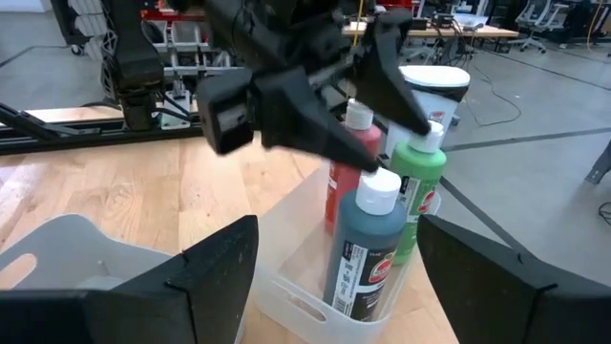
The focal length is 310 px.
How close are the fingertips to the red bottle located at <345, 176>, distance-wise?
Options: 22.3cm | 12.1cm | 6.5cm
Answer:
22.3cm
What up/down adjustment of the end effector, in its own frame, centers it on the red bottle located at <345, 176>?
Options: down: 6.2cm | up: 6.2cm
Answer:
down: 6.2cm
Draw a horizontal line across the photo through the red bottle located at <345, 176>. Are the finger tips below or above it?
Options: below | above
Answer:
below
